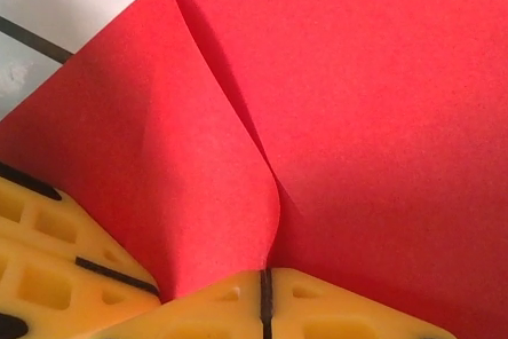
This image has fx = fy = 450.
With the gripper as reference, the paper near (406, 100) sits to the right.
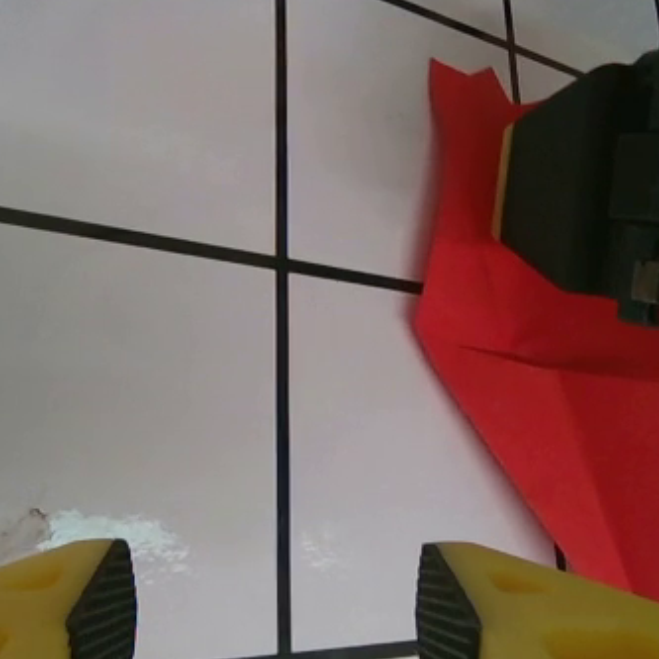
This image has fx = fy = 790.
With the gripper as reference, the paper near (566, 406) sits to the right.
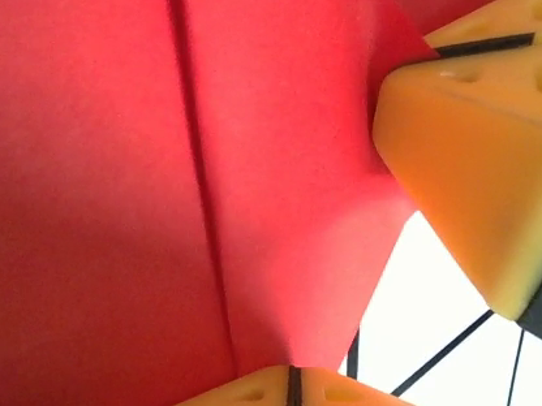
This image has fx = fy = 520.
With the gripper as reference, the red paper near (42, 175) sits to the left.
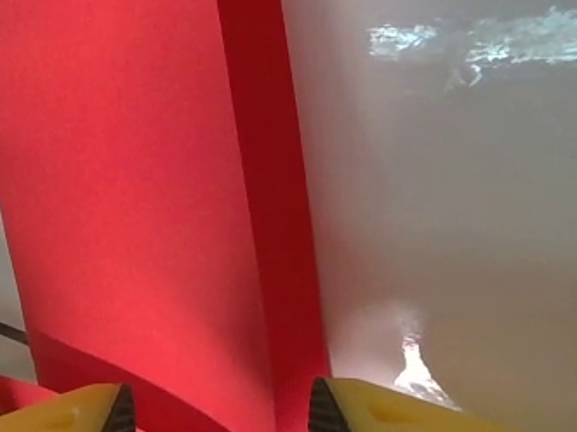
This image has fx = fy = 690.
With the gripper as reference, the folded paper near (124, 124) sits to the left.
